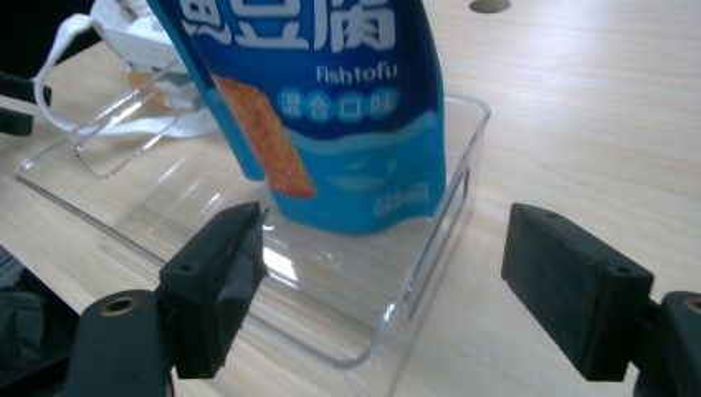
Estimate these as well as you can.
(1) how far away is the spot at pixel (376, 129) from the spot at pixel (672, 63)
In centimeters, please.
Solution: 32 cm
(2) Quick one: the spot at pixel (433, 33) or the blue fish tofu snack bag at (331, 108), which is farther out from the camera?
Solution: the spot at pixel (433, 33)
(3) So how far away from us is the spot at pixel (672, 63) in this picture, in centimeters?
Solution: 31 cm
(4) How far is the spot at pixel (222, 105) located from the blue fish tofu snack bag at (331, 108), in centimeters?
Solution: 10 cm
(5) Tell me if the spot at pixel (597, 111) is beyond 10 cm from the camera. Return a boolean.
Solution: true
(6) the spot at pixel (222, 105) further than 46 cm from cam
Return a boolean.
Solution: false
